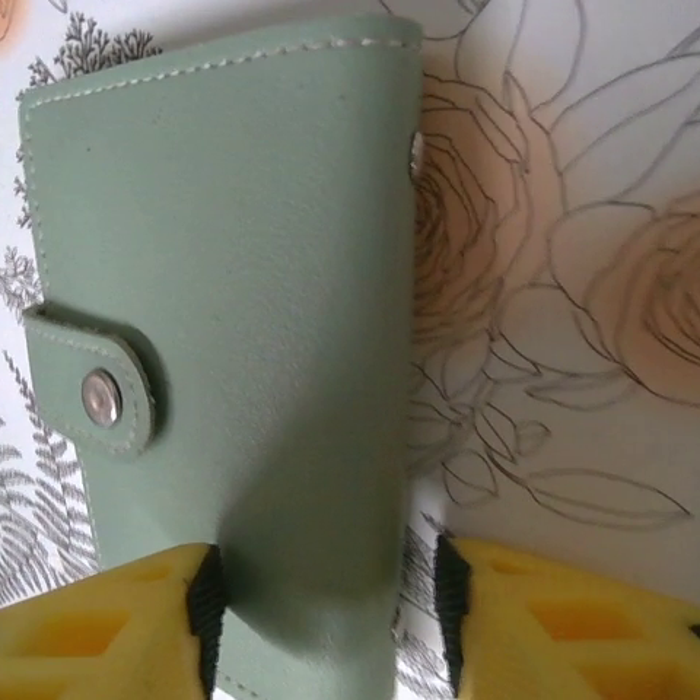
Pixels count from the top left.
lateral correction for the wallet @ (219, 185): Left.
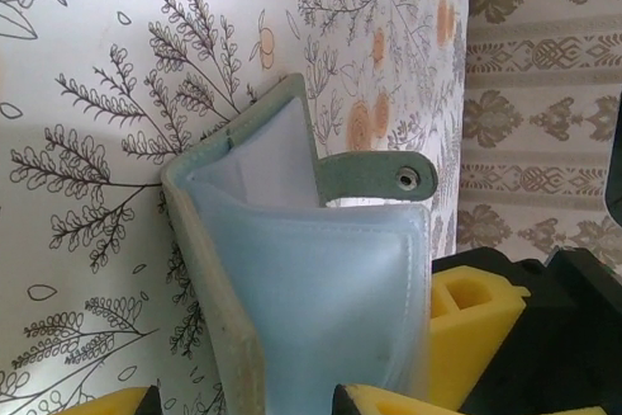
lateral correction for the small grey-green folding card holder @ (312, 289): Right.
